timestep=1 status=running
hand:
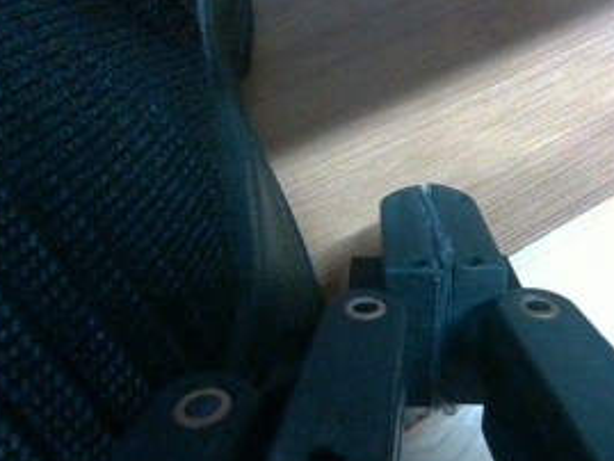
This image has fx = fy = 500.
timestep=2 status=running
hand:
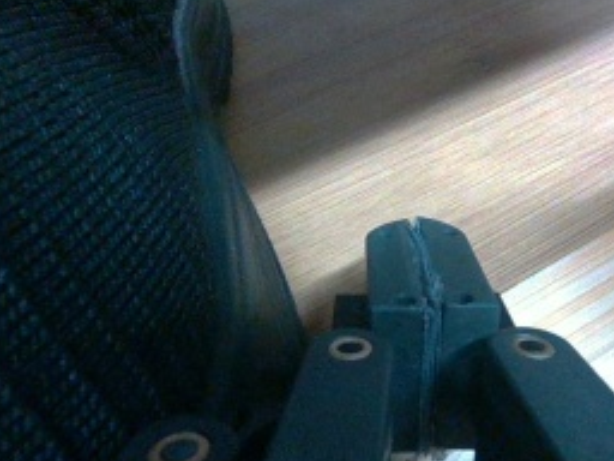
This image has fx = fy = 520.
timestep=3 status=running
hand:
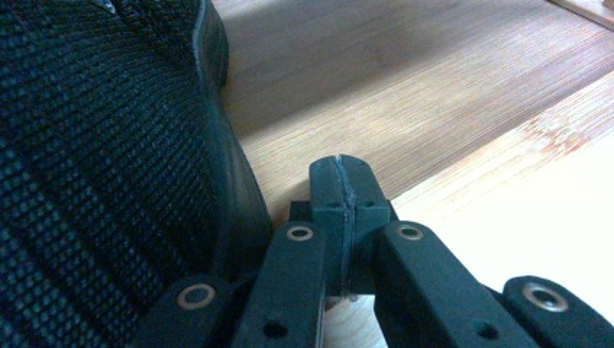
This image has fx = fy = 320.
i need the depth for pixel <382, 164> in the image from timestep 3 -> 126 mm
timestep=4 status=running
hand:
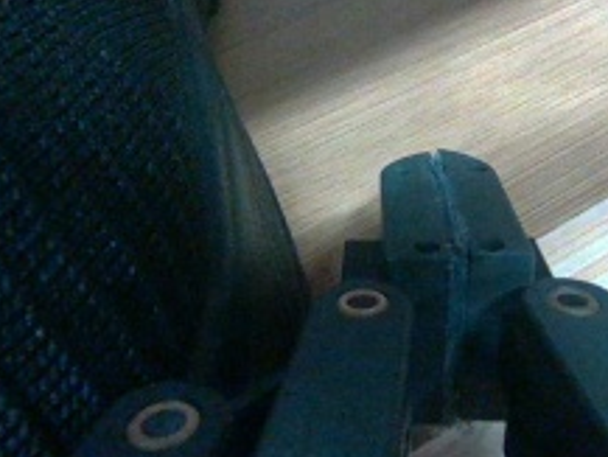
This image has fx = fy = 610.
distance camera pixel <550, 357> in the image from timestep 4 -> 62 mm
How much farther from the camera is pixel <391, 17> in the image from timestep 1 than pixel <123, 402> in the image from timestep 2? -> 94 mm
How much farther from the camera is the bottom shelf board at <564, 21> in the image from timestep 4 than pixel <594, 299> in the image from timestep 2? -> 34 mm
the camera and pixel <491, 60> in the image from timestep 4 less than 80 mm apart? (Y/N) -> N
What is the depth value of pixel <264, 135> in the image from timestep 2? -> 153 mm
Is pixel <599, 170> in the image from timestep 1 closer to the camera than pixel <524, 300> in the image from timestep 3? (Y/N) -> N
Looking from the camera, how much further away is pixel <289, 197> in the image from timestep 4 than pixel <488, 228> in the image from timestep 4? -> 50 mm
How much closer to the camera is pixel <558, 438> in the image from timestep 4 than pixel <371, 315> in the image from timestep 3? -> 35 mm
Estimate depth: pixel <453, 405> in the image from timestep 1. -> 81 mm
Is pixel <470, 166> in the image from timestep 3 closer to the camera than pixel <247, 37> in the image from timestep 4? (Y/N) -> Y
